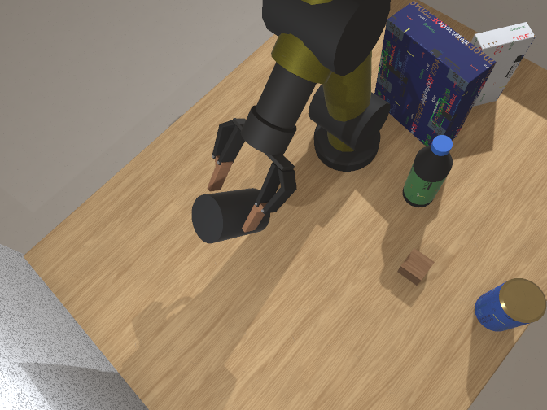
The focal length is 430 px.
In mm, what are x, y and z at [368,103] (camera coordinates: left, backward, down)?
(-160, -716, -171)

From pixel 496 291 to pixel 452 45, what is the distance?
395mm

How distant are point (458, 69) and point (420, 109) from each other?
141mm

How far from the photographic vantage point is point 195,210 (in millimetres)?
637

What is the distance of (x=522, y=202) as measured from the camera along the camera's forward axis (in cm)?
79.6

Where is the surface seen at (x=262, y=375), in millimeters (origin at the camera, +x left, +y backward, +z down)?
(19, -733, 293)

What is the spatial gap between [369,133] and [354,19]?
0.34 meters

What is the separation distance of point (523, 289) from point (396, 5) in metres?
0.73

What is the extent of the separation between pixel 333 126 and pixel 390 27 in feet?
0.63

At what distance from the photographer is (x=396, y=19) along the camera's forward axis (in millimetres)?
715

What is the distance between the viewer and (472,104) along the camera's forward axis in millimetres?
757

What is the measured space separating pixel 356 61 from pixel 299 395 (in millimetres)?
536

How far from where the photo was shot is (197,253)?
832 mm

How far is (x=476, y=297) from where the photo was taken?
74.1 centimetres

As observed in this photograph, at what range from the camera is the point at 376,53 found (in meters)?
0.97

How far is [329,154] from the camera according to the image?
842 millimetres

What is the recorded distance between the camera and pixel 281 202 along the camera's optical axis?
23.13 inches

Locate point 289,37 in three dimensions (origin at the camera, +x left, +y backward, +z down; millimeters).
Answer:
(-18, -490, -194)
